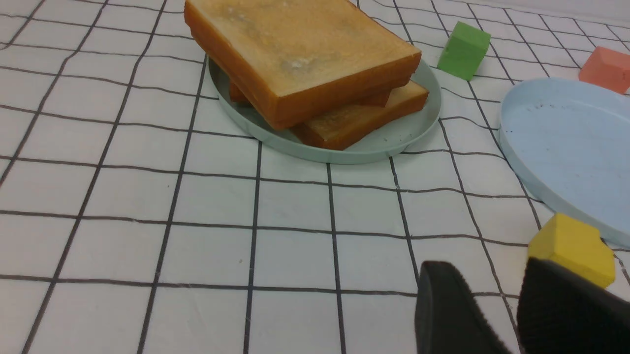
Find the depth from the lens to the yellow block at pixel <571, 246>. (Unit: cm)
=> Maybe 24.3 centimetres.
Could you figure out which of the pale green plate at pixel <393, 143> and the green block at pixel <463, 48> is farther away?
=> I'd go with the green block.
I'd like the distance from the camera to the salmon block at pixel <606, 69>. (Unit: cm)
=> 41.9 centimetres, roughly.
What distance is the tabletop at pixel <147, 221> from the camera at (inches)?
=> 9.8 inches, roughly.
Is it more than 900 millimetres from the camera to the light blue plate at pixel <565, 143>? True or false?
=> False
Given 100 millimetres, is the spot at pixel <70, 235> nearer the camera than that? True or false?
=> False
